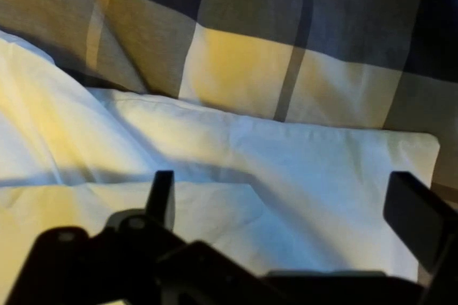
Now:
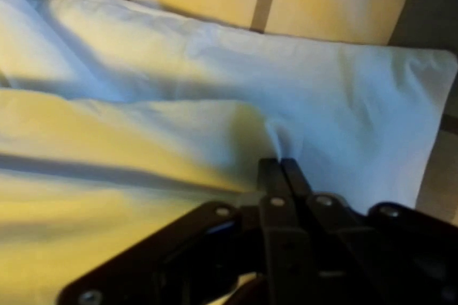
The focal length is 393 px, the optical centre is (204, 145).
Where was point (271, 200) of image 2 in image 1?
on the gripper
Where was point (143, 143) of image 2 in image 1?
[205, 217]
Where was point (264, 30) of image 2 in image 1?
[284, 120]
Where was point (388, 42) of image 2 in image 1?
[382, 127]
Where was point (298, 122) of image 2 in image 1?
[321, 194]
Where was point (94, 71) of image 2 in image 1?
[155, 158]
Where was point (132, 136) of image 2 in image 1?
[196, 212]
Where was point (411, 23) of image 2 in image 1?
[400, 114]
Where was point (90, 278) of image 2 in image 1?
on the gripper
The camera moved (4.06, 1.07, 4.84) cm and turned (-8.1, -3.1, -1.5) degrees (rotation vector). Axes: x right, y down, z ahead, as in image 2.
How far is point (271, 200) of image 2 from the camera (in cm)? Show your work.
Same point in image 1: it moves with the camera, so can't triangulate
Depth ≈ 12.7 cm
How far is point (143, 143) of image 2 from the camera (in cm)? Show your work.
Same point in image 1: (205, 217)
Lens distortion: small
Corrected for the turn = (205, 217) rotated by (8.1, 3.1, 1.5) degrees = (225, 161)
Disparity in x = 225 - 143 = 82 px
Pixels from centre = 225 - 204 = 21 px
Depth = (focal length · move right - pixels from centre · move ahead) / disparity = (393 · 4.06 - 21 · 4.84) / 82 = (1595.58 - 101.64) / 82 = 1493.94 / 82 = 18.2 cm
